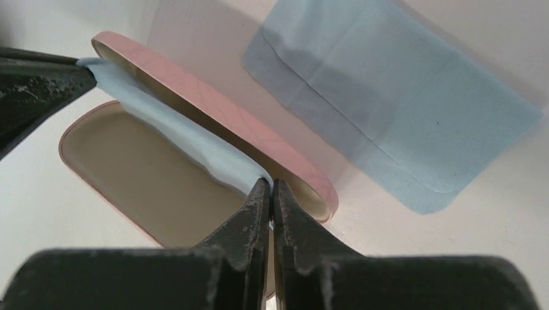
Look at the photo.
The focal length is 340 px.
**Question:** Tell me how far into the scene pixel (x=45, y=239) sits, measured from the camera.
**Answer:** I'd say 29.9 cm.

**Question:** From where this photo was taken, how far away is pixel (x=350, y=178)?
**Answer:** 18.9 cm from the camera.

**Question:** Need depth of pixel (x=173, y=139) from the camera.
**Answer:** 19.0 cm or so.

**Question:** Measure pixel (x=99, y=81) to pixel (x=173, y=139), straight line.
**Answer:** Best guess: 4.8 cm.

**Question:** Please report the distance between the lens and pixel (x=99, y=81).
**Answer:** The depth is 17.2 cm.

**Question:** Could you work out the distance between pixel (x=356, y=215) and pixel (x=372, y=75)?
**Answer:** approx 7.7 cm

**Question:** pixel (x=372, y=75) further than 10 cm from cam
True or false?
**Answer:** True.

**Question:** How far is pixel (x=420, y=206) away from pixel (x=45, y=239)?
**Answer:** ~30.8 cm

